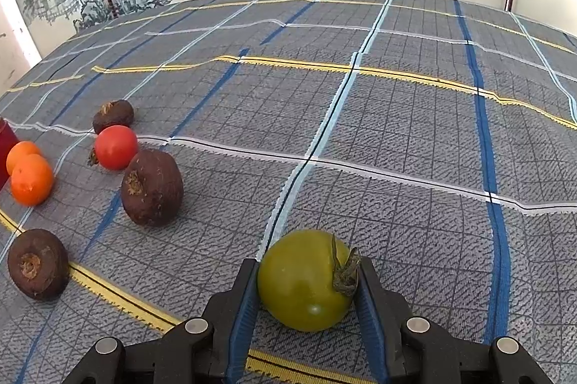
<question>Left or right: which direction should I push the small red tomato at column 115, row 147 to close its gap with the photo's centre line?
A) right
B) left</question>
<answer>A) right</answer>
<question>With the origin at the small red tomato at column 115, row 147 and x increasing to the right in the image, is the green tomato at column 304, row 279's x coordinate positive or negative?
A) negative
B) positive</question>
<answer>B) positive</answer>
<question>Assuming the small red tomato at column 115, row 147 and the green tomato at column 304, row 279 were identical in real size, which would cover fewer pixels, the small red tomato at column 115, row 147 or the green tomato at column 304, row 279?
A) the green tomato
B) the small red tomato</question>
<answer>B) the small red tomato</answer>
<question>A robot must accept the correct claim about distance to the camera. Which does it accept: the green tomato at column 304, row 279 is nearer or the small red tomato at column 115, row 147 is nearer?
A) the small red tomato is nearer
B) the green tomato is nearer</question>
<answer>B) the green tomato is nearer</answer>
